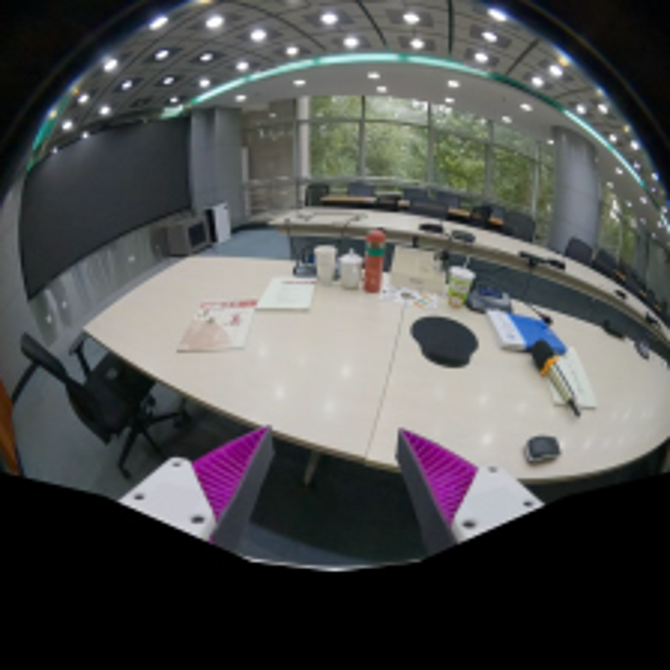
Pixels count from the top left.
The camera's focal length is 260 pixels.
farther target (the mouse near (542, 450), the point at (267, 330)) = point at (267, 330)
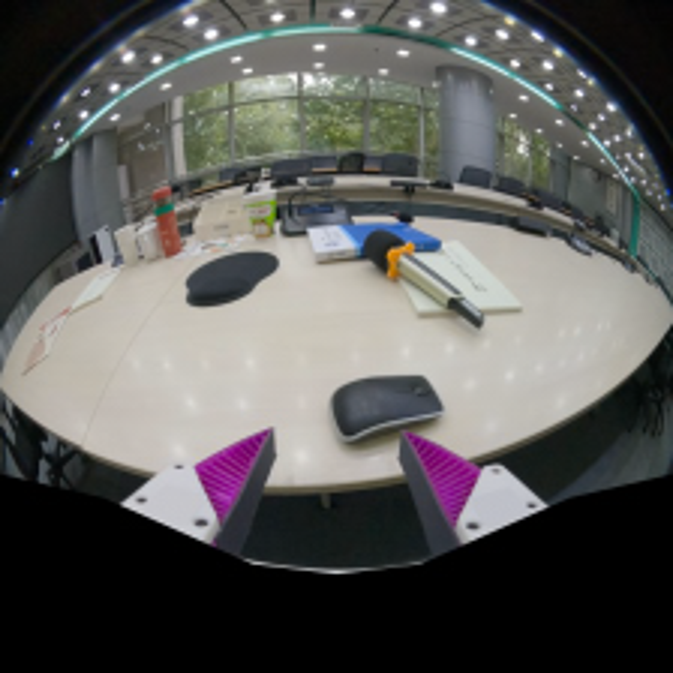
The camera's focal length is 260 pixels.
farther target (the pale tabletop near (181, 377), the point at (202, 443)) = pale tabletop near (181, 377)
